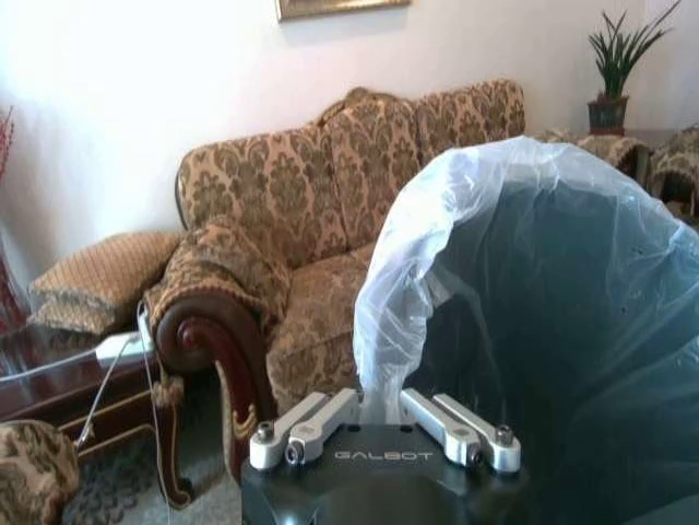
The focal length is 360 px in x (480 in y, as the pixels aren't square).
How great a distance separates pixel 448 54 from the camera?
2.35 m

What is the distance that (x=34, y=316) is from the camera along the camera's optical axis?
59.99 inches

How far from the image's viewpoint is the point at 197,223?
1.67 metres

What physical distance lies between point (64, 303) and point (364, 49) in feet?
5.90

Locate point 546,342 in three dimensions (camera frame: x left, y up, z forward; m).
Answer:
(-0.170, -0.052, 0.310)

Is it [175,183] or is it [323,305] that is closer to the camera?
[323,305]

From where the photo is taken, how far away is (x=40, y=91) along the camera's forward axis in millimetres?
1642

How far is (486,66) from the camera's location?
2.47m

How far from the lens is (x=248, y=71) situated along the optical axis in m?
1.94

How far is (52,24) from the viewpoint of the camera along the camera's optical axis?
161.6 centimetres

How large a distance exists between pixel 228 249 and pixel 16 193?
117.6 cm

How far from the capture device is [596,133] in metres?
2.72

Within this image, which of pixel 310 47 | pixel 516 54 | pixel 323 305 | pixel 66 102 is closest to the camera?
pixel 323 305

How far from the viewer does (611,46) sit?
8.636ft

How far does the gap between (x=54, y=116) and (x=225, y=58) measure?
817 millimetres

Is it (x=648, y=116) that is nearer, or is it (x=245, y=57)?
(x=245, y=57)

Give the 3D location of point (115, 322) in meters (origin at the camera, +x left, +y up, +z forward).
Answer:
(0.929, -0.170, 1.389)

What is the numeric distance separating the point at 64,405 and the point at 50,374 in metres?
0.17

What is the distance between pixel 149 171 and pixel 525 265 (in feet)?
6.56

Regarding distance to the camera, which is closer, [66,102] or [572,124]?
[66,102]

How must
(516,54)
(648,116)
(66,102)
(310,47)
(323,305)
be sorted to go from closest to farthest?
(323,305)
(66,102)
(310,47)
(516,54)
(648,116)

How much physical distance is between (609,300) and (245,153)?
5.515ft

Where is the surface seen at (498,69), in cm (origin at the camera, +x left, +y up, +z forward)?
(-102.9, 102.8, 250.2)
